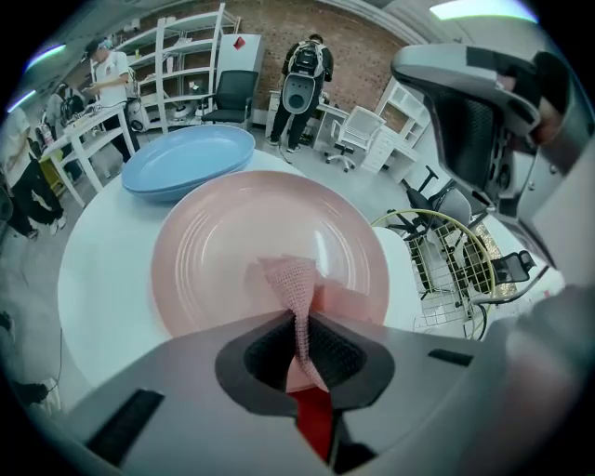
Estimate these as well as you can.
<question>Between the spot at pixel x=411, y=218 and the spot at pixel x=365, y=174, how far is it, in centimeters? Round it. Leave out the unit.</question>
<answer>101</answer>
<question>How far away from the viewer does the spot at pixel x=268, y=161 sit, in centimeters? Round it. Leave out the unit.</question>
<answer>28</answer>
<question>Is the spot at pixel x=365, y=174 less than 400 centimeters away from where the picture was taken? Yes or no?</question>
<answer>Yes.</answer>
